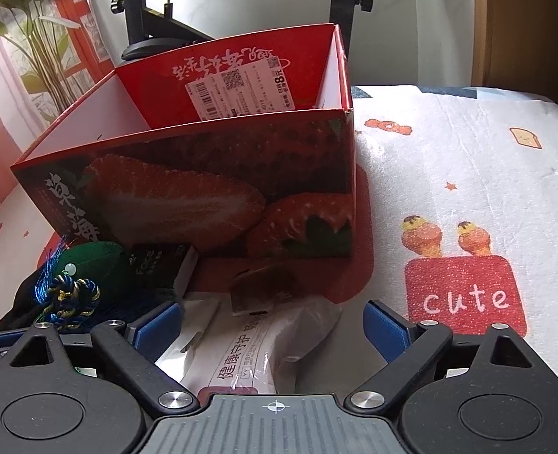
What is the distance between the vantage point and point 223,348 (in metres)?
0.173

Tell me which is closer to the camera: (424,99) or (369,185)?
(369,185)

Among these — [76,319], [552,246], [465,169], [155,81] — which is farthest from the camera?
[155,81]

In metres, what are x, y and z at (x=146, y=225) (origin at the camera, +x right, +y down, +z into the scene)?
(-0.109, -0.001, 0.254)

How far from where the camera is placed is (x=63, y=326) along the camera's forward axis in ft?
0.523

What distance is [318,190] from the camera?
0.664 ft

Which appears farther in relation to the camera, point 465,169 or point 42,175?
point 465,169

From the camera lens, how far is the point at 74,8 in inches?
21.72

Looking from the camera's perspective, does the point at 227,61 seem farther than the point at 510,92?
No

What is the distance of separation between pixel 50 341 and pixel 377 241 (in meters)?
0.234

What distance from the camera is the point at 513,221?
238 millimetres

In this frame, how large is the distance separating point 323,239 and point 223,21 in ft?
3.431

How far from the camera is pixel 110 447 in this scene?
1.68 inches

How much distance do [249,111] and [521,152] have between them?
33.9 cm

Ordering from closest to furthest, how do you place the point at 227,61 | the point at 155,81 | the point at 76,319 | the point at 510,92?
the point at 76,319 → the point at 227,61 → the point at 155,81 → the point at 510,92

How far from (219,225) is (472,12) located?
23.73 inches

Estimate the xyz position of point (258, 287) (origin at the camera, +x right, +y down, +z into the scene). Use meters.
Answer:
(-0.015, 0.042, 0.226)

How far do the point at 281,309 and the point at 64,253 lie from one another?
150mm

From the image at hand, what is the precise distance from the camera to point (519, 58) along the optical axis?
15.68 inches

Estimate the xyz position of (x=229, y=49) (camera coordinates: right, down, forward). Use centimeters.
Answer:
(-5.7, -20.8, 34.1)

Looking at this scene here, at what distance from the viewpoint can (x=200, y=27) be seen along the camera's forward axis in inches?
38.77

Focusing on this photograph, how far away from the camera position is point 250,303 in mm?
202

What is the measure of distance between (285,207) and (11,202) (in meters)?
0.538
